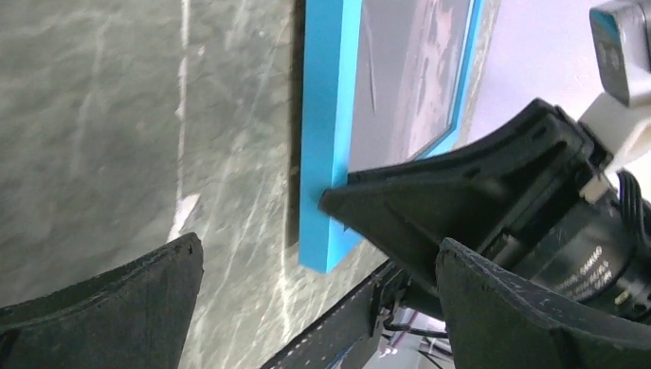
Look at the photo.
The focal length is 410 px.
(1) Does the point at (x=342, y=346) appear deeper in the image than the point at (x=452, y=345)?
Solution: yep
(2) The point at (x=452, y=345) from the point at (x=342, y=346), distance? Measure in centimetres.
Solution: 29.4
(3) Depth to the point at (x=472, y=32), please. Measure in centimetres.
Solution: 49.5
(4) please estimate depth for the point at (x=610, y=137)
Measure in centimetres.
Solution: 17.3
